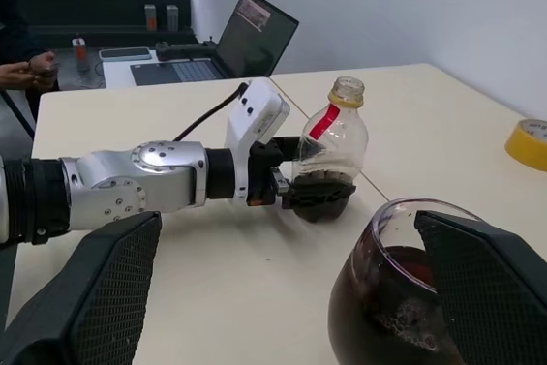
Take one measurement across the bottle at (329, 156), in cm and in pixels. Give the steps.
Real size ≈ 15.2 cm
Edge pixels: (311, 220), (353, 77)
Apparent size = sqrt((353 - 311)^2 + (220 - 77)^2) = 149 px
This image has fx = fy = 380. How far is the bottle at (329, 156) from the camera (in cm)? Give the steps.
Depth = focal length * real size / apparent size = 380 * 15.2 / 149 = 38.8 cm
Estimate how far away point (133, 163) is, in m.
0.320
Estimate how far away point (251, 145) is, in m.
0.339
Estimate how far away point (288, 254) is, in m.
0.369
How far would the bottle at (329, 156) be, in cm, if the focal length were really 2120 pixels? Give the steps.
Depth = focal length * real size / apparent size = 2120 * 15.2 / 149 = 216.3 cm
